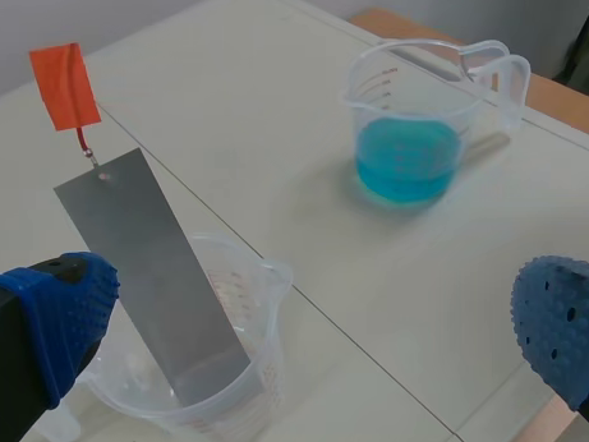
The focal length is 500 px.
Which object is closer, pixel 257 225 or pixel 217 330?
pixel 217 330

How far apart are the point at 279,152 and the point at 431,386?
0.756 ft

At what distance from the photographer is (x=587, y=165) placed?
39.2cm

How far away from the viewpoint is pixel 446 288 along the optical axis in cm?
32.6

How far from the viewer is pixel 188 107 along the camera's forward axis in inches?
18.98

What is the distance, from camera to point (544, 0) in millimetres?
1490

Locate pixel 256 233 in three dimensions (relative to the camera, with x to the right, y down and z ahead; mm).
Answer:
(-28, 9, 369)

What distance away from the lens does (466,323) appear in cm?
30.7

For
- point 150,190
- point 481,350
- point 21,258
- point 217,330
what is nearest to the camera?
point 150,190

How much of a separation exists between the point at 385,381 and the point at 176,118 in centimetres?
31.1

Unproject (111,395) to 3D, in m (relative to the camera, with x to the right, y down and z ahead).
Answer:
(-0.082, 0.078, 0.215)

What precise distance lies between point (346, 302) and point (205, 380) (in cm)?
10.6

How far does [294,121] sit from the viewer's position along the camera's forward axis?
17.93 inches

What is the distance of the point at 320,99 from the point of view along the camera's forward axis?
476 millimetres

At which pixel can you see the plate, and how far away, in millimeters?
(151,279), 246 millimeters

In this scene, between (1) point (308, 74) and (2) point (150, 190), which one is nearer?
(2) point (150, 190)

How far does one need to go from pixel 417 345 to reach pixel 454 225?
102 mm

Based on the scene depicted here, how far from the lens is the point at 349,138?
1.426 ft
